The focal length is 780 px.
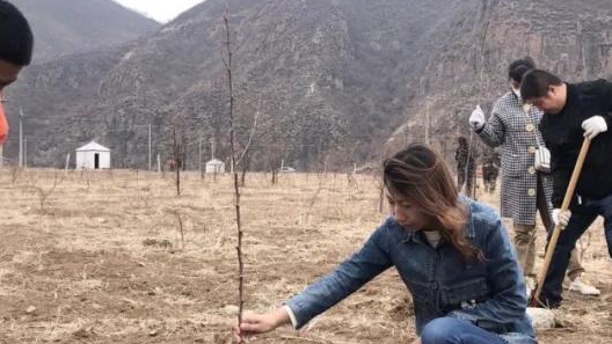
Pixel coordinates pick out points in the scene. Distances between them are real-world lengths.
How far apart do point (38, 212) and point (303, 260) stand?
560 centimetres

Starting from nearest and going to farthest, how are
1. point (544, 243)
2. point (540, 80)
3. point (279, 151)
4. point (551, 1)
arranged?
point (540, 80) < point (544, 243) < point (279, 151) < point (551, 1)

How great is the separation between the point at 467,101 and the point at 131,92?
33.5m

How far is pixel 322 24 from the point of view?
247 ft

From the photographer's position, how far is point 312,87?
66.2 meters

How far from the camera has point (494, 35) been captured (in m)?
65.1

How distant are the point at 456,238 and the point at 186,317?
9.23 ft

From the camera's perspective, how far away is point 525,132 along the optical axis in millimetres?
5544

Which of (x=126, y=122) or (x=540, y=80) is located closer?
(x=540, y=80)

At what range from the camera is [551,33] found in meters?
61.8

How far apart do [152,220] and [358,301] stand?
219 inches

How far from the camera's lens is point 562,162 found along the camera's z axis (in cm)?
506

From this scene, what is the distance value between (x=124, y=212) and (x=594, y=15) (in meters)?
57.6

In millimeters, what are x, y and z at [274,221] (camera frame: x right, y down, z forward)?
(-426, 671, 10374)

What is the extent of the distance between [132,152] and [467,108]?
2839cm

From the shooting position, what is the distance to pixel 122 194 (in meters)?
15.5

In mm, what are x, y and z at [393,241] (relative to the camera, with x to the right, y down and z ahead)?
(293, 234, 2596)

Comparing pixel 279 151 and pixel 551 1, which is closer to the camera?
pixel 279 151

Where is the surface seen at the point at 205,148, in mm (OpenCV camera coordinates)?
(-7683, -1738, 59805)

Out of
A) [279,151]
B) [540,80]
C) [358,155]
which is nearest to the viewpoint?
[540,80]

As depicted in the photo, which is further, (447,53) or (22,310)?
(447,53)

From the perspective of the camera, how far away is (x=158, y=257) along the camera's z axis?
710cm

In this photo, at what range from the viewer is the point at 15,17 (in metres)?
2.05
